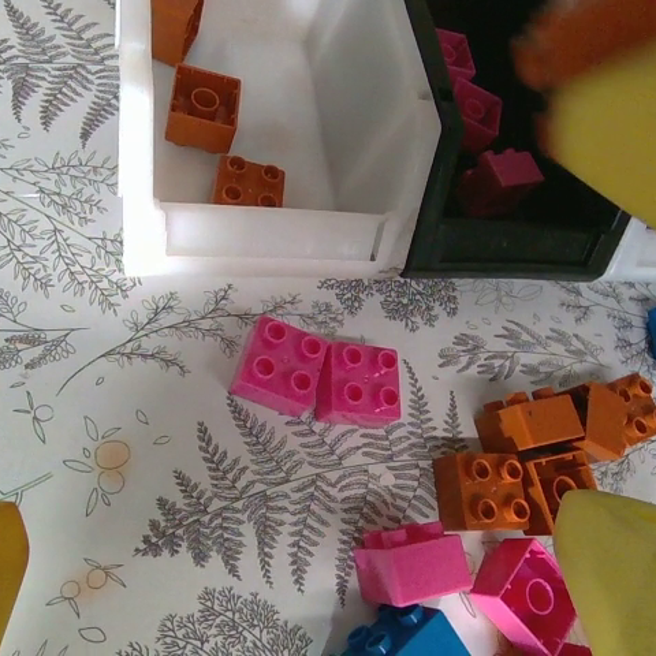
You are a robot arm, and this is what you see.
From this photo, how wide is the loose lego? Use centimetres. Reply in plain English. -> My estimate is 3.6 cm.
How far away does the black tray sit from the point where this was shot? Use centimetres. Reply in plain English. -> Its depth is about 25.4 cm.
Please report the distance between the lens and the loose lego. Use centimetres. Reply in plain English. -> Somewhere near 22.8 cm.
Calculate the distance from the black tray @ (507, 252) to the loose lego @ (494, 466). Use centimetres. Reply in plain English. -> 10.1 cm or so.
